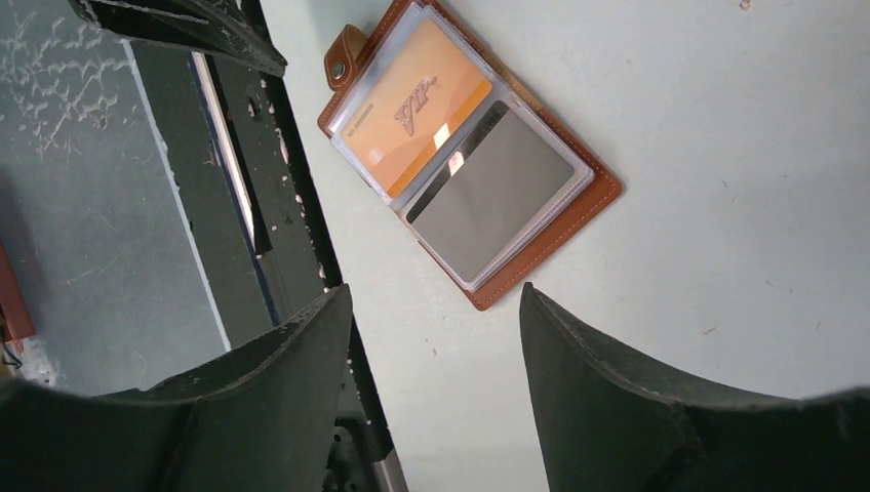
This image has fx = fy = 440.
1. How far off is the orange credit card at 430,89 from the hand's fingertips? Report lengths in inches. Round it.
5 inches.
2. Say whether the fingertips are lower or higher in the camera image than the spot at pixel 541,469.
Higher.
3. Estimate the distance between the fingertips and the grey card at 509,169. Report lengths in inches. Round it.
4 inches.
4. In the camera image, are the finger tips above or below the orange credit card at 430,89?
Below.
